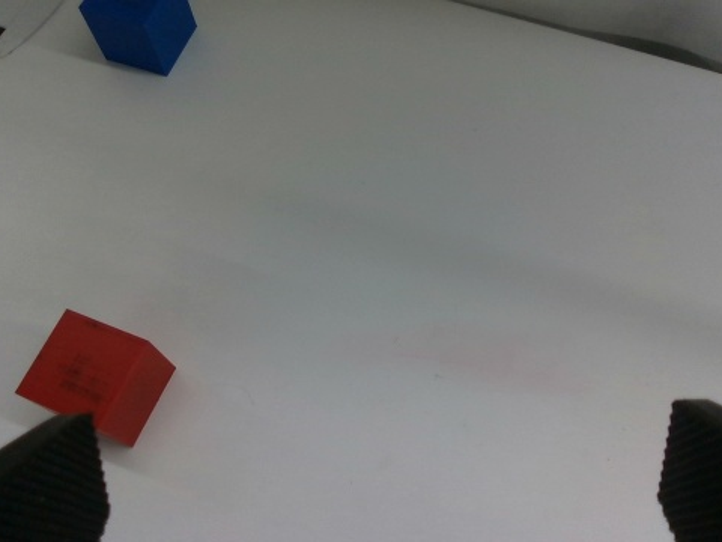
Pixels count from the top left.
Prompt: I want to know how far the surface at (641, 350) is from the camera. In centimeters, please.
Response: The surface at (641, 350) sits about 39.7 cm away.

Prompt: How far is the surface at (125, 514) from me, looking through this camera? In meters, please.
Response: Close to 0.370 m.

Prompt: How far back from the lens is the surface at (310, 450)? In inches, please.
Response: Its depth is about 15.0 in.

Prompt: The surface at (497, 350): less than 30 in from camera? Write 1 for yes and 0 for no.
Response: 1

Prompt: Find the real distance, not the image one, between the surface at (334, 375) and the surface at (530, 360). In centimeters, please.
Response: 11.4 cm

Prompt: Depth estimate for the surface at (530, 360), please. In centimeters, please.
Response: The camera is 39.7 cm from the surface at (530, 360).

